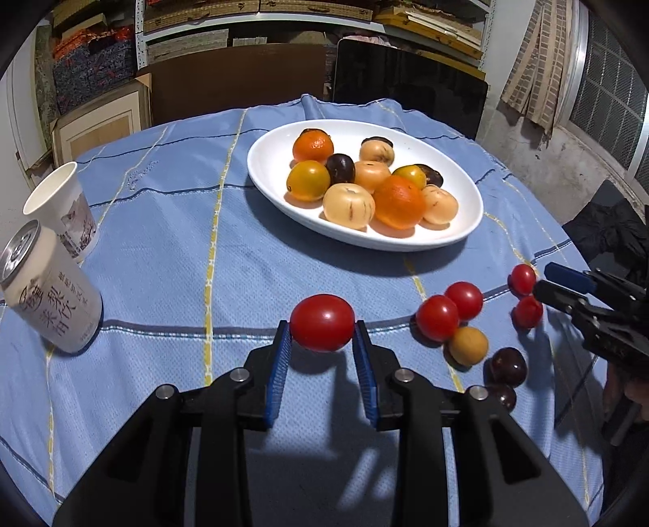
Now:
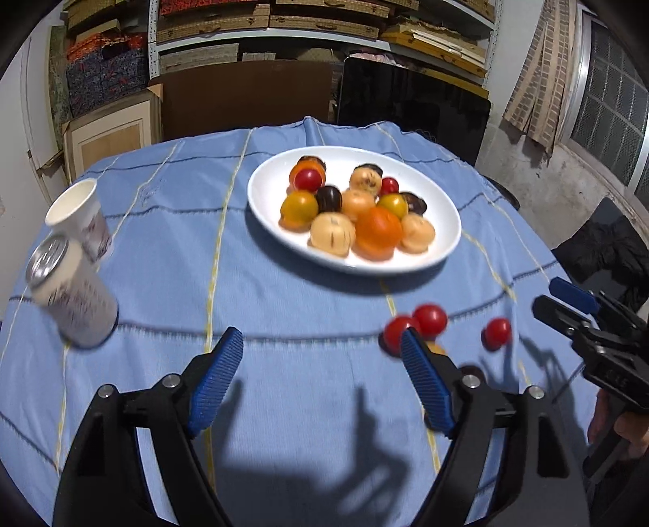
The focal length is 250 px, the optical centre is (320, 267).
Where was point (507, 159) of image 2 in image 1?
[505, 140]
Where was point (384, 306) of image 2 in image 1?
[411, 286]
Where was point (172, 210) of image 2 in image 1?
[162, 191]
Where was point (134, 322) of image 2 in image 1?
[121, 320]
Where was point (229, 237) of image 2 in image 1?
[228, 216]
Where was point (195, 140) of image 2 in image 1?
[186, 122]
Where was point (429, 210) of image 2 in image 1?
[446, 183]
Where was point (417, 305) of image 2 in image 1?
[449, 283]
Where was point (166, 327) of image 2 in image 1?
[158, 323]
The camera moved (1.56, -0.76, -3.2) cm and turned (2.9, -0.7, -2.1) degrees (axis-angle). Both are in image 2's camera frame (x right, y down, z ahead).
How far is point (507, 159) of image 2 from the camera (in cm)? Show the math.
Same point in image 1: (505, 140)
Lens distortion: too large to triangulate
Depth ~ 115.5 cm
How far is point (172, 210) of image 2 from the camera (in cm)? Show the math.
Same point in image 1: (162, 191)
Lens distortion: too large to triangulate
Depth ~ 27.4 cm
